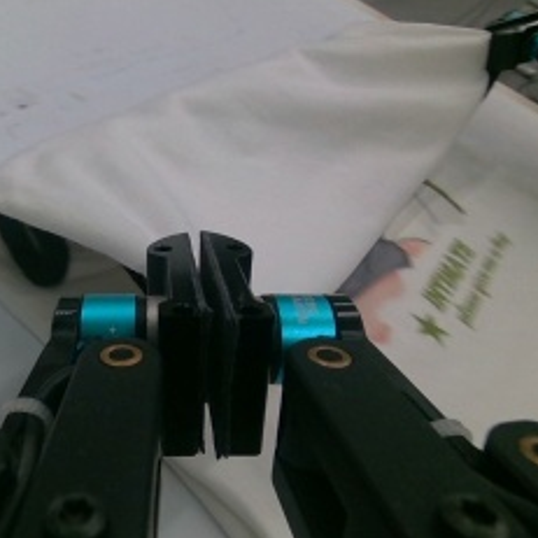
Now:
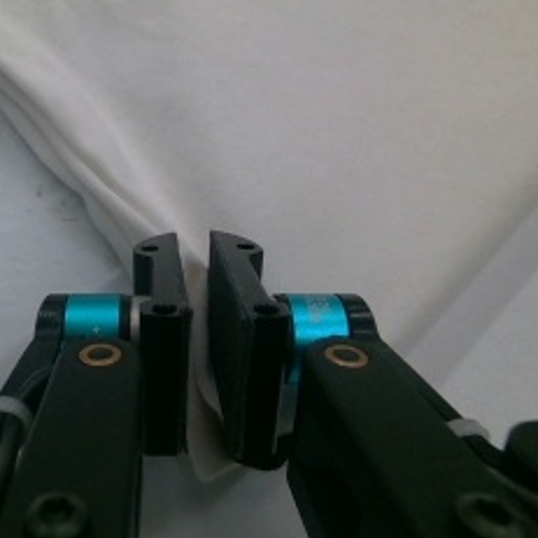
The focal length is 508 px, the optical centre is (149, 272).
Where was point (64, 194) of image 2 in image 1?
hidden
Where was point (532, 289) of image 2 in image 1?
hidden
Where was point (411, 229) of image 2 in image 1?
hidden
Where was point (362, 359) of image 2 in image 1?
on the gripper
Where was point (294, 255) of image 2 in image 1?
hidden
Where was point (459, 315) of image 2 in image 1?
hidden
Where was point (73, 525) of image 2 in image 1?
on the gripper
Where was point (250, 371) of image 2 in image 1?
on the gripper
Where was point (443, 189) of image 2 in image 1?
hidden
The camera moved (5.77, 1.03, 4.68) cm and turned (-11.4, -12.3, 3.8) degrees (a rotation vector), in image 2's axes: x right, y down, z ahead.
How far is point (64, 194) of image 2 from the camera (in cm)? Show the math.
Same point in image 1: hidden, so can't triangulate
Depth ≈ 12.5 cm
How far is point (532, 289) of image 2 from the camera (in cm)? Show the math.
Same point in image 1: hidden, so can't triangulate
Depth ≈ 12.1 cm
